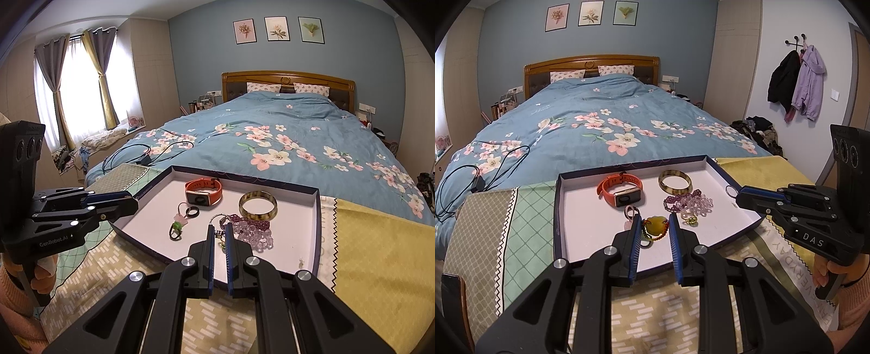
From where the picture was taken, the box lid near x=316, y=232 is about 19.1 centimetres away.
From where the picture was taken, point x=205, y=50 is about 189.9 centimetres away.
From where the picture was taken, point x=279, y=261 is about 18.1 centimetres away.
